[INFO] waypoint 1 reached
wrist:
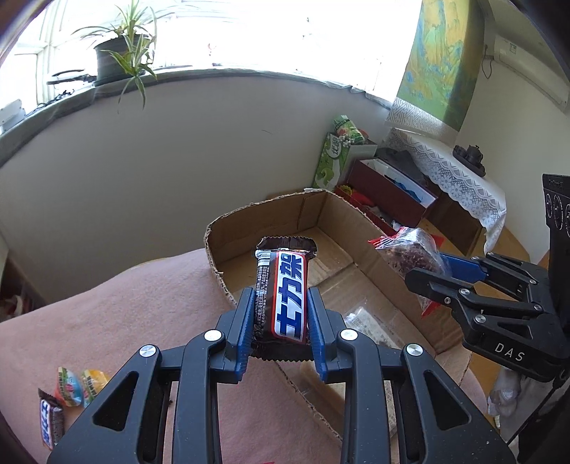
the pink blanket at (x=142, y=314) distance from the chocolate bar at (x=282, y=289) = 16.1cm.
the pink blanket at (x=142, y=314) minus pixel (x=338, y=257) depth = -9.0cm.
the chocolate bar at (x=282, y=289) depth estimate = 11.4cm.
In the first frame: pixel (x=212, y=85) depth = 42.0cm.
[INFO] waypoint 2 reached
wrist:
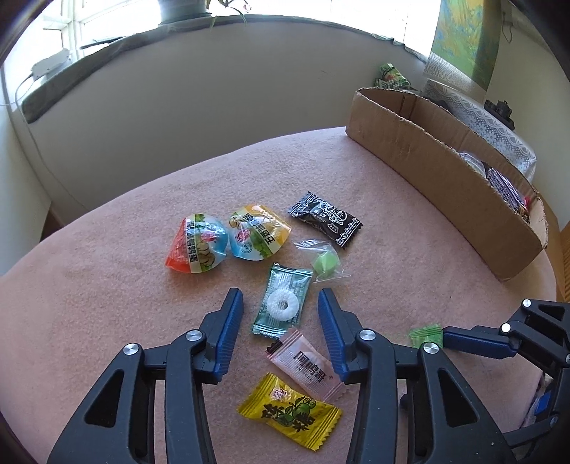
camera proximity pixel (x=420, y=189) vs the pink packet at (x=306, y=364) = The pink packet at (x=306, y=364).
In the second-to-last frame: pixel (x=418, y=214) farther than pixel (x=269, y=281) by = 47.5cm.
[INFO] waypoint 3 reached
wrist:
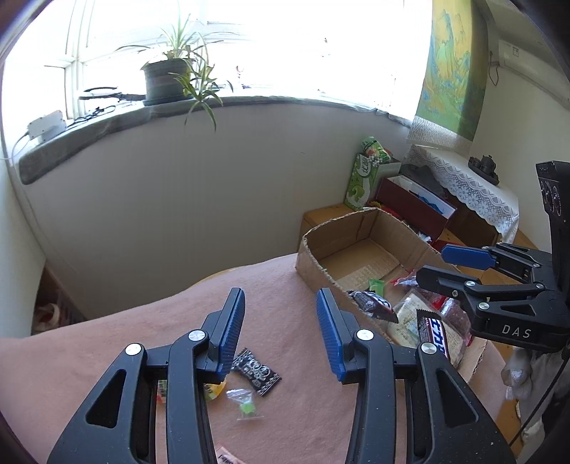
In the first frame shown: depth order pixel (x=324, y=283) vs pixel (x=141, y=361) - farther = Pixel (x=324, y=283).
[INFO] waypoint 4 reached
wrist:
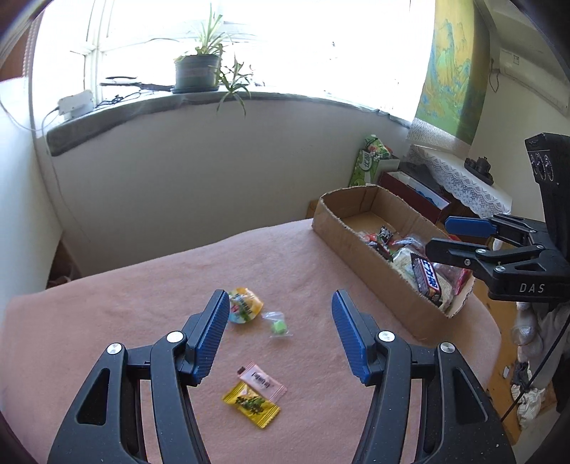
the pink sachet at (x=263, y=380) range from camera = 17.6cm.
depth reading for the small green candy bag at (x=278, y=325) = 22.0cm.
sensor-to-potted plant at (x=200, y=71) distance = 43.2cm.
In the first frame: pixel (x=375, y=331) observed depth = 16.0cm.
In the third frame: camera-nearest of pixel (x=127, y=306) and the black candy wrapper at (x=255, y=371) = The black candy wrapper at (x=255, y=371).
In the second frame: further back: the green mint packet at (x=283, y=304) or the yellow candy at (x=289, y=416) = The green mint packet.
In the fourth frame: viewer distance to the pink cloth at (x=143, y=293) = 23.1cm.
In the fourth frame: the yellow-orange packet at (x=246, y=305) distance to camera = 22.9cm.
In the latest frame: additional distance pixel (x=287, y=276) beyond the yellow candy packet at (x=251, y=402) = 13.0cm.
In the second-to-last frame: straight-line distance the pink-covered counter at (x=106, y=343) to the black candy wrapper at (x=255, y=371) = 18.4cm.
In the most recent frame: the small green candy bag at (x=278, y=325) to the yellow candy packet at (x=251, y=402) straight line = 8.9cm.
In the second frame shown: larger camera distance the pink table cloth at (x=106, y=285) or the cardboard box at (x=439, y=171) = The cardboard box.
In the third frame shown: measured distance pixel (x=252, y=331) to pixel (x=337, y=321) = 16.4cm.
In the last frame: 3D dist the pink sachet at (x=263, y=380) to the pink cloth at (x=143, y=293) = 17.9cm.
